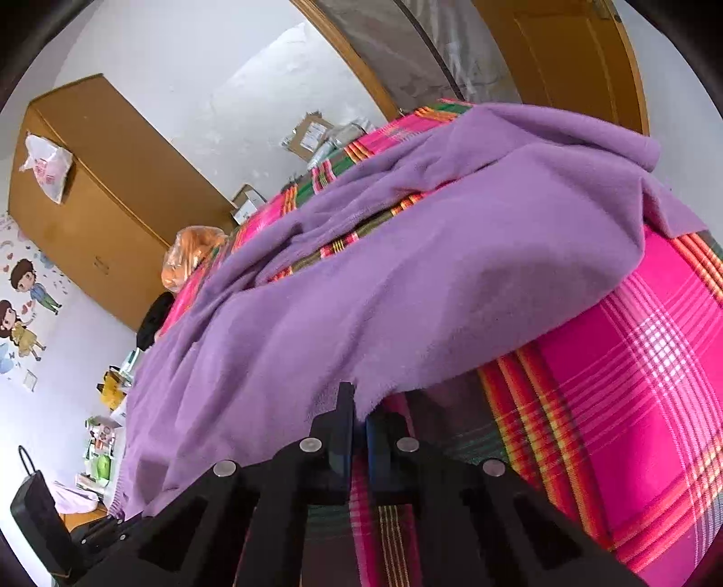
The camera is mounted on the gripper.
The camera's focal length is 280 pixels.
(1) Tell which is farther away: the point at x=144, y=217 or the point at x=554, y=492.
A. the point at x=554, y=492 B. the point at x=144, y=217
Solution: B
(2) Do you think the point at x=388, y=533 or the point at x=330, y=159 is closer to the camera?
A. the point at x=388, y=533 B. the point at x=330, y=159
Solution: A
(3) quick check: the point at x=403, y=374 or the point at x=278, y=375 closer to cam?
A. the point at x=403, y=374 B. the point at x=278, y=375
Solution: A
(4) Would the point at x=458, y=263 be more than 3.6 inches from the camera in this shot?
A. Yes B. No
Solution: A
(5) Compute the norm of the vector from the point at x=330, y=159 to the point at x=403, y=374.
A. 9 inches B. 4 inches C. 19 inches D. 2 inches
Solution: C
